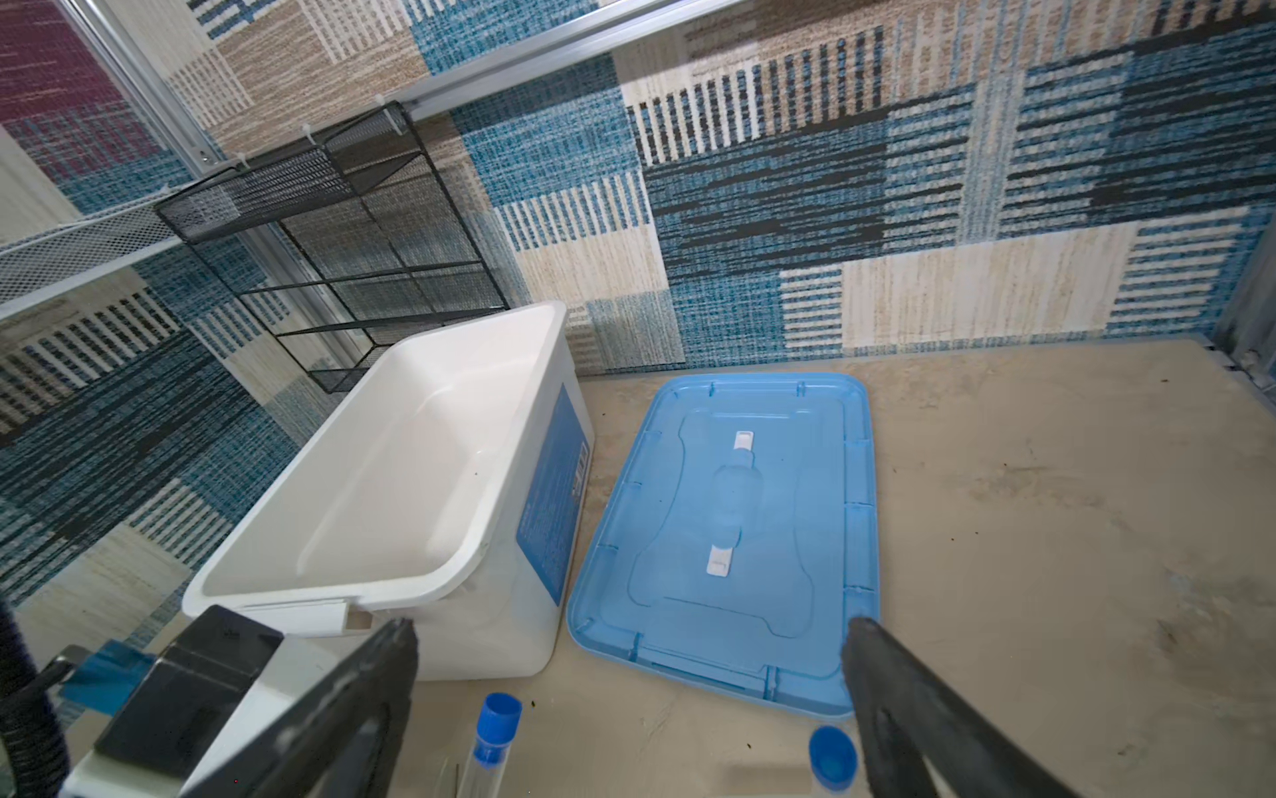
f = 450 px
how far the blue label located at column 547, row 527 from the blue lid located at column 728, row 574 -> 16.2 centimetres
between the blue label and the blue cap located at column 502, row 707 which is further from camera -> The blue label
For my lab report, what is the width of the blue lid located at column 728, row 574? -> 25.3 centimetres
